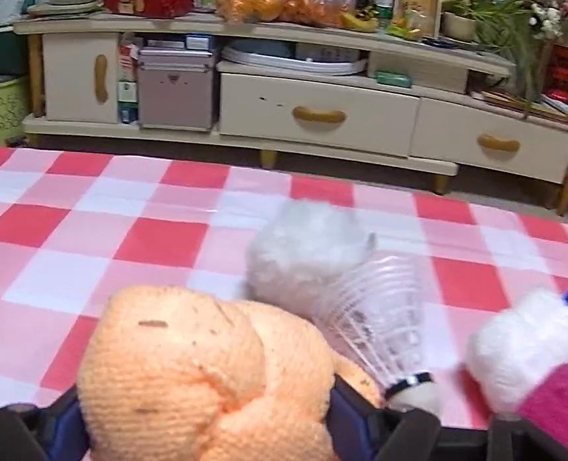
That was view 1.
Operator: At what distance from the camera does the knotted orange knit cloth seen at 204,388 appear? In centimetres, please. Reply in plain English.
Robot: Estimated at 10 cm.
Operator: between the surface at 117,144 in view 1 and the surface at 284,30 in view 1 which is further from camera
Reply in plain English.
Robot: Looks like the surface at 117,144 in view 1.
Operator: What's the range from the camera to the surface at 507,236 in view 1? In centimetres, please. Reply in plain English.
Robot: About 37 cm.
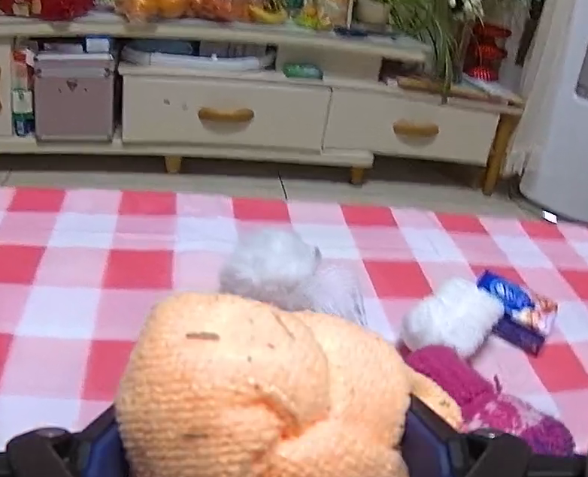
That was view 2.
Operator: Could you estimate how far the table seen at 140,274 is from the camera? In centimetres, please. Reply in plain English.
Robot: It's roughly 40 cm from the lens.
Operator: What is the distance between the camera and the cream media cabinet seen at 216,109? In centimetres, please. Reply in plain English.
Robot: Somewhere near 131 cm.
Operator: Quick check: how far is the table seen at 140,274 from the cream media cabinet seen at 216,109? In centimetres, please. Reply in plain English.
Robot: ~97 cm
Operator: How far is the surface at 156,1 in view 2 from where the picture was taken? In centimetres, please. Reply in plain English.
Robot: Depth: 116 cm.
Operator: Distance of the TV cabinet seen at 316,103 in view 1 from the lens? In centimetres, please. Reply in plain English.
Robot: The camera is 121 cm from the TV cabinet seen at 316,103 in view 1.
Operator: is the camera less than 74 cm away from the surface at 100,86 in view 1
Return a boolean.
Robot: false
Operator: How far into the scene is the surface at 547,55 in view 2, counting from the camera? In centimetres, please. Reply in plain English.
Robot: Close to 134 cm.
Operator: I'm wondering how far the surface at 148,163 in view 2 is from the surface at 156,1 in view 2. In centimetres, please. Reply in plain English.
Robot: 43 cm or so.
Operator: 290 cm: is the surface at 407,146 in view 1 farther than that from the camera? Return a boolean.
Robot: false
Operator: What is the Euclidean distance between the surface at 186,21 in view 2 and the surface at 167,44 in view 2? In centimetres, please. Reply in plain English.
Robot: 9 cm or so.
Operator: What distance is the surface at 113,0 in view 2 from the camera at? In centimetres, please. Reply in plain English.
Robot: About 125 cm.
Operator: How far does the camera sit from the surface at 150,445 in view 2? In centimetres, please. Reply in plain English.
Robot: It's roughly 11 cm from the lens.
